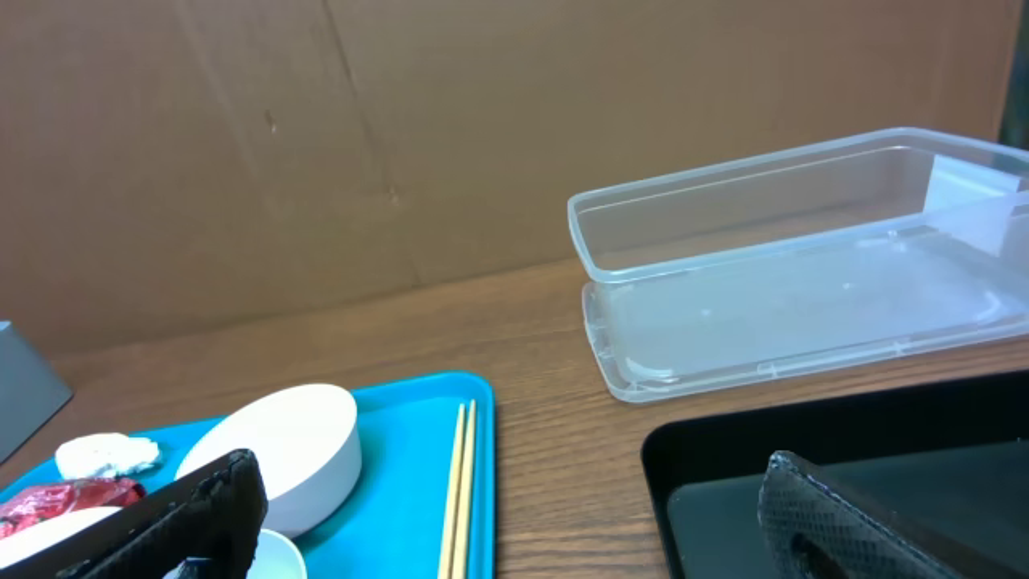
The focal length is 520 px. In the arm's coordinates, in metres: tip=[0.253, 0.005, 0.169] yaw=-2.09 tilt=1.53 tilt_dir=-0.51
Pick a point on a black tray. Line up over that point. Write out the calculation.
Black tray: at (955, 423)
Spot straight below the gripper: below the image
Offset right in the image ~ 0.211 m
Offset up in the image ~ 0.151 m
Image right, in the arm's axes = (cos(yaw), sin(yaw)) = (cos(-2.09), sin(-2.09)) = (-0.496, -0.868)
Image up, in the arm's axes = (-sin(yaw), cos(yaw)) = (0.868, -0.496)
Move = offset right * image right + offset up * image up = 0.211 * (-0.496, -0.868) + 0.151 * (0.868, -0.496) = (0.026, -0.258) m
Target = tip + move = (0.253, 0.005) + (0.026, -0.258) = (0.279, -0.253) m
Length of the move = sqrt(0.026**2 + (-0.258)**2) = 0.259 m
Lined up already (within 0.02 m)? 0.259 >= 0.02, so no
